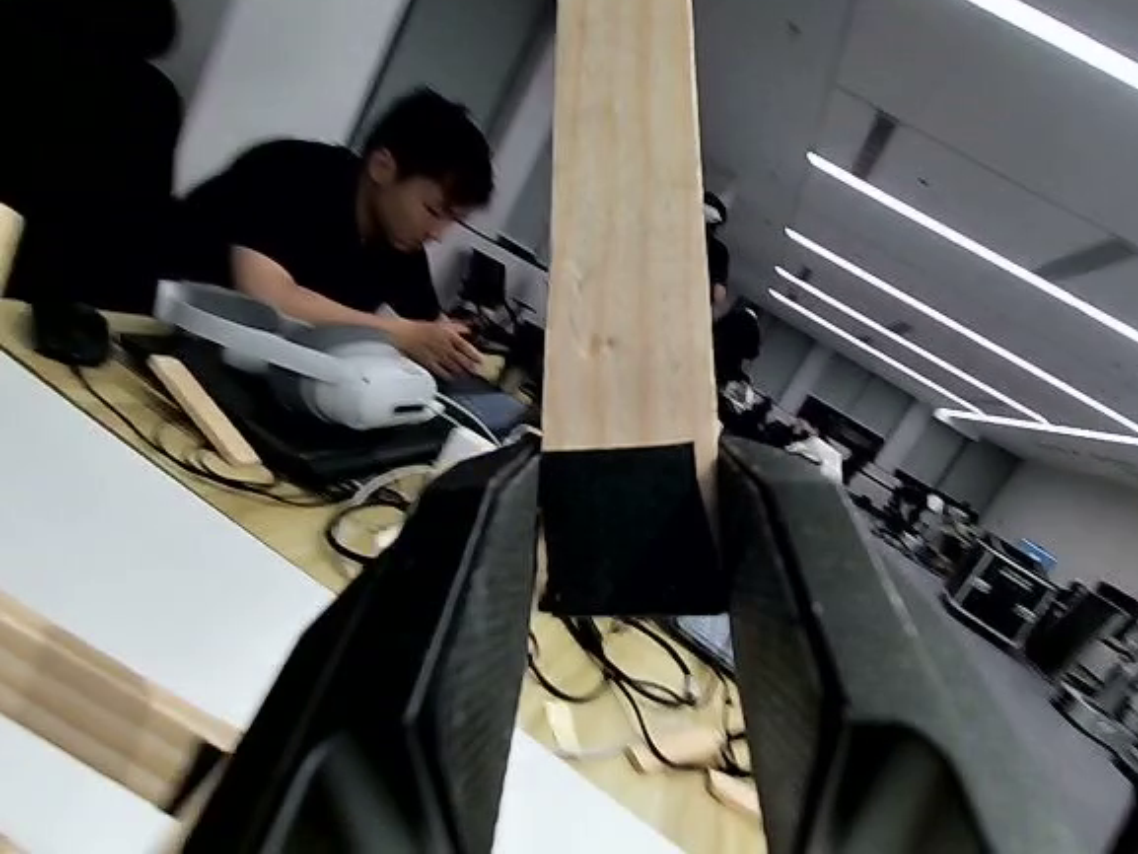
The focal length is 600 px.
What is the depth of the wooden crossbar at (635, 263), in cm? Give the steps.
True size ~ 2.8 cm
Edge pixels: (550, 266), (704, 261)
Size in the image = sqrt((704 - 550)**2 + (266 - 261)**2) = 154 px
Distance from the camera = focal length * true size / size in the image = 600 * 2.8 / 154 = 10.9 cm
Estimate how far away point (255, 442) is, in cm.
57.8
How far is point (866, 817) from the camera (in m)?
0.052
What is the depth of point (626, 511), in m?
0.095
